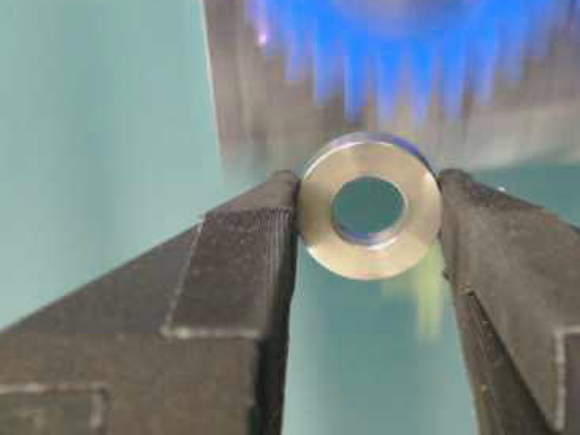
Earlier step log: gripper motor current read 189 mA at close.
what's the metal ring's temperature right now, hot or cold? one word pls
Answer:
Unknown
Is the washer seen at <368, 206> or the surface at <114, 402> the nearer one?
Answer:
the surface at <114, 402>
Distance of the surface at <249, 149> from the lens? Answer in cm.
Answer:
23.8 cm
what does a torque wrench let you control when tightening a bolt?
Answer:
The tightening torque
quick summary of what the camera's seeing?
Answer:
Two dark gripper fingers are holding a shiny metal ring over a blue-green surface, with a blurry grey object and a blue glow behind it.
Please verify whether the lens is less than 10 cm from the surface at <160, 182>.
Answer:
no
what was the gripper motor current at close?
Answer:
189 mA
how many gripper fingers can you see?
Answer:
There are two gripper fingers in view.
